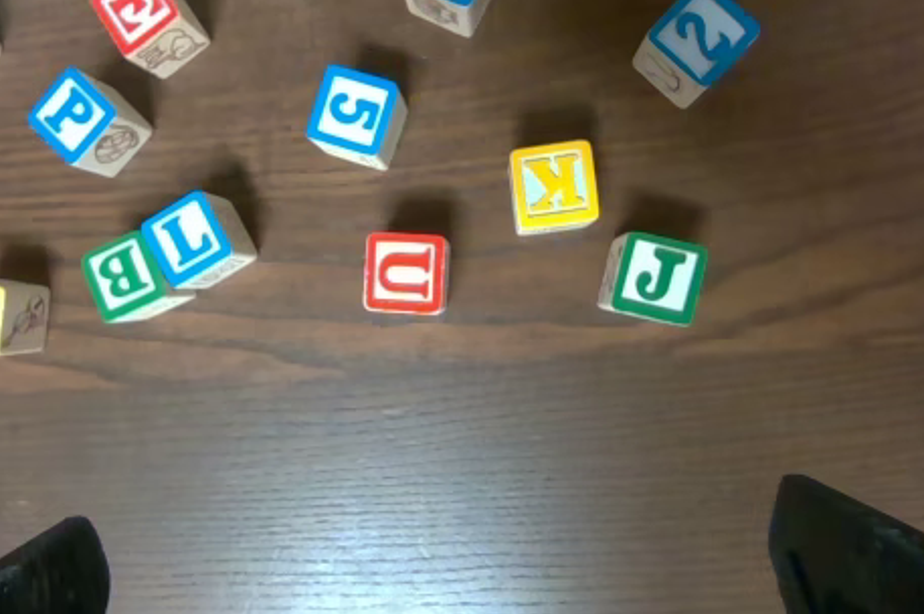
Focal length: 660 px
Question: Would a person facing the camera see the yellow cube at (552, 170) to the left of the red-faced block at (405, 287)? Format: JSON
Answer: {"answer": "yes"}

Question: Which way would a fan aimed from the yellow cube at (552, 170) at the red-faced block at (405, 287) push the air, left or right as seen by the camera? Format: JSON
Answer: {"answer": "left"}

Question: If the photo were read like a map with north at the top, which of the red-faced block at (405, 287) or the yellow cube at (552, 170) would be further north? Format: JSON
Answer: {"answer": "the yellow cube"}

